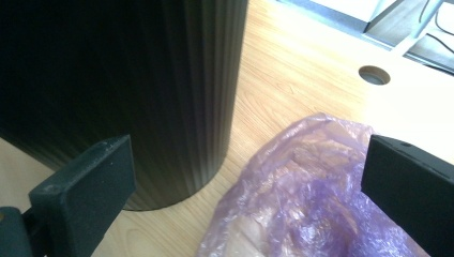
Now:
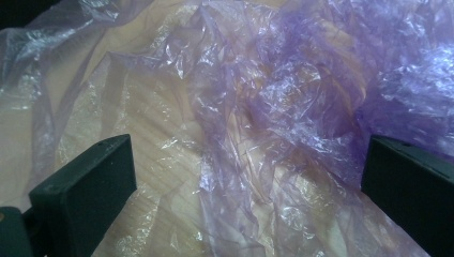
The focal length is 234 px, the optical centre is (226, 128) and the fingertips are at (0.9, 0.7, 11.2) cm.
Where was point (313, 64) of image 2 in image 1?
[327, 219]
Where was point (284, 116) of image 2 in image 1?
[310, 246]
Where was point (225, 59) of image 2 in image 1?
[282, 202]
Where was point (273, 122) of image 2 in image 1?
[304, 248]
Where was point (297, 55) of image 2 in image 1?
[320, 212]
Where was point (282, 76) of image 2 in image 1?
[311, 223]
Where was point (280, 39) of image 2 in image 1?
[312, 194]
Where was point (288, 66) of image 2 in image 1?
[314, 217]
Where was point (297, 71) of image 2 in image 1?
[319, 220]
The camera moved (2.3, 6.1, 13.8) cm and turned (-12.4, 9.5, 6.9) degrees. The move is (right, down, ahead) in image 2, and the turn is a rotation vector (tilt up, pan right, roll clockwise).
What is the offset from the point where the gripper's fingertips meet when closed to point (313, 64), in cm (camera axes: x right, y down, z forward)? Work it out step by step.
Same point in image 1: (327, 219)
Lens distortion: small
Corrected for the turn = (327, 219) rotated by (12.4, -9.5, -6.9) degrees = (286, 152)
Disparity in y = 152 - 64 = 88 px
Pixels from centre = 152 - 128 = 24 px
Depth = (focal length * move down - pixels from centre * move ahead) / disparity = (234 * 6.1 - 24 * 13.8) / 88 = (1427.4 - 331.2) / 88 = 1096.2 / 88 = 12.5 cm
Right of the camera = (x - centre x) * depth / focal length = (313 - 226) * 12.5 / 234 = 4.6 cm
Down from the camera = (y - centre y) * depth / focal length = (64 - 128) * 12.5 / 234 = -3.4 cm
Offset = (right, down, depth) - fingertips = (4.6, -3.4, 12.5) - (0.9, 0.7, 11.2) = (3.7, -4.1, 1.3) cm
Between the fingers? no
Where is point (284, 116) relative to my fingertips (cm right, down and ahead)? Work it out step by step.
Same point in image 1: (310, 246)
Lens distortion: too large to triangulate
Estimated depth: about 11.8 cm
Right of the camera = (x - centre x) * depth / focal length = (284 - 226) * 11.8 / 234 = 2.9 cm
Down from the camera = (y - centre y) * depth / focal length = (116 - 128) * 11.8 / 234 = -0.6 cm
Offset = (right, down, depth) - fingertips = (2.9, -0.6, 11.8) - (0.9, 0.7, 11.2) = (2.0, -1.3, 0.6) cm
Between the fingers? maybe
